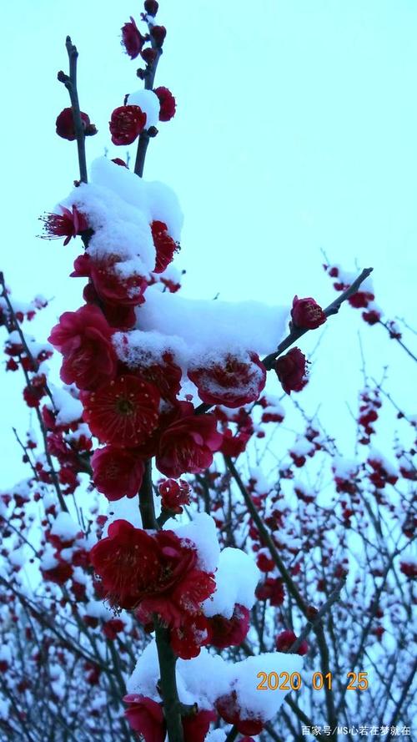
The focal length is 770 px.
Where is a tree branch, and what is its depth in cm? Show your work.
Location: (74, 106)
Edges: (67, 36), (84, 181)
Size in pixels = √((84 − 67)² + (181 − 36)²) = 146 px
Real size ≈ 5.9 cm
Depth = focal length × real size / size in pixels = 770 × 5.9 / 146 = 31.1 cm
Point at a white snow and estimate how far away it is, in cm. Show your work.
Location: (213, 321)
Edges: (136, 311), (284, 330)
Size in pixels = √((284 − 136)² + (330 − 311)²) = 149 px
Real size ≈ 4.9 cm
Depth = focal length × real size / size in pixels = 770 × 4.9 / 149 = 25.3 cm
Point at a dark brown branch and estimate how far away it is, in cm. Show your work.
Location: (303, 331)
Edges: (194, 413), (371, 271)
Size in pixels = √((371 − 194)² + (413 − 271)²) = 227 px
Real size ≈ 7.6 cm
Depth = focal length × real size / size in pixels = 770 × 7.6 / 227 = 25.8 cm
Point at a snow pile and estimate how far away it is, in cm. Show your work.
Location: (218, 680)
Edges: (130, 677), (298, 672)
Size in pixels = √((298 − 130)² + (677 − 672)²) = 168 px
Real size ≈ 6.3 cm
Depth = focal length × real size / size in pixels = 770 × 6.3 / 168 = 28.9 cm
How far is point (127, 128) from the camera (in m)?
0.330
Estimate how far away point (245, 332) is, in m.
0.249
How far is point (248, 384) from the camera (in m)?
0.241
